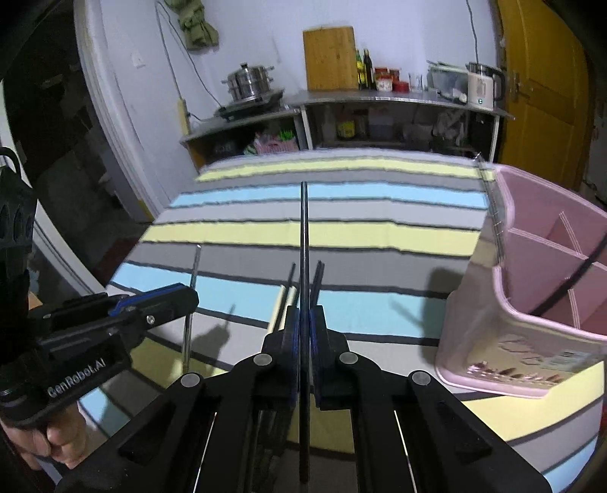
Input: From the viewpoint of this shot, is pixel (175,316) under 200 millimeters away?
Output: Yep.
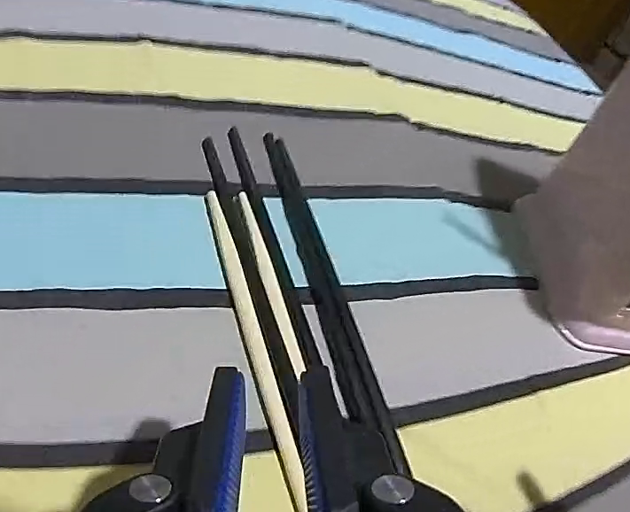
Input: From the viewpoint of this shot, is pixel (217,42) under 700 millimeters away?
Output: Yep.
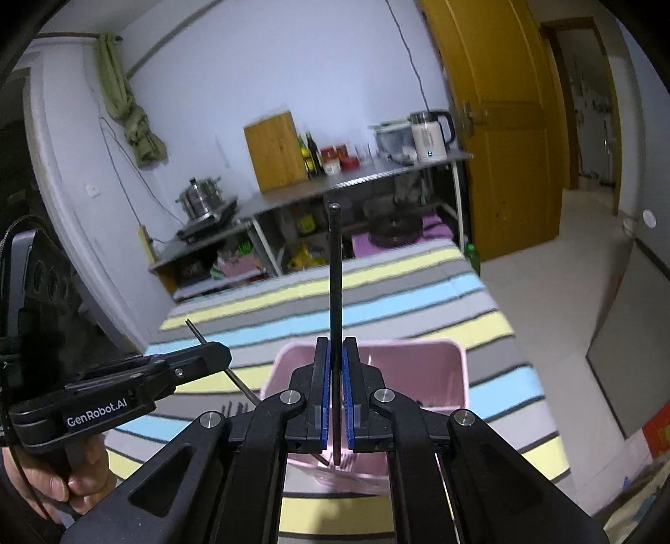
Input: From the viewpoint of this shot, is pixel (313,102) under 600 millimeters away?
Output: Nope.
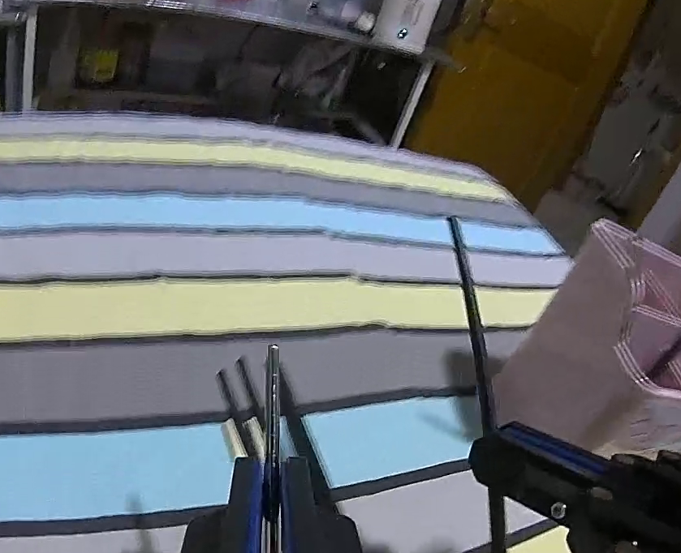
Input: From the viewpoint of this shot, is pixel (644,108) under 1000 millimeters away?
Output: Nope.
